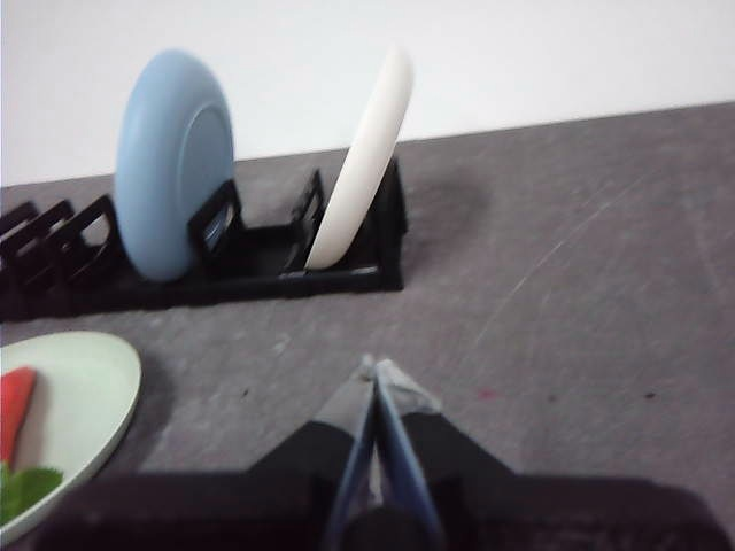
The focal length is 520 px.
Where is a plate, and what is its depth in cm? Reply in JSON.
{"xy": [175, 148], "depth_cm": 37.8}
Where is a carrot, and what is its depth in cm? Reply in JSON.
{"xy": [16, 383], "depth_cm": 36.8}
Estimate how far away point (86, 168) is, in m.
0.84
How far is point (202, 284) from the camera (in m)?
0.45
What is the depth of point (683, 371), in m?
0.30
